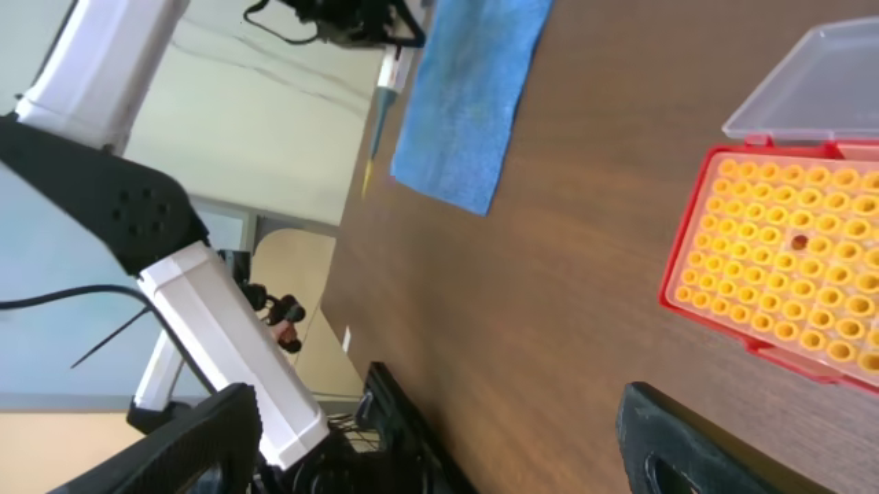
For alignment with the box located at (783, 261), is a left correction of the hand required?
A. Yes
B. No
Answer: B.
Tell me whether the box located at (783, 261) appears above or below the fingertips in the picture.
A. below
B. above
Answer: B.
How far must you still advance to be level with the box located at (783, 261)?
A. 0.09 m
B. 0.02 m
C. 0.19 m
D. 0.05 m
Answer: A.
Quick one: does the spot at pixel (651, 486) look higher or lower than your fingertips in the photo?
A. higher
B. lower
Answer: B.
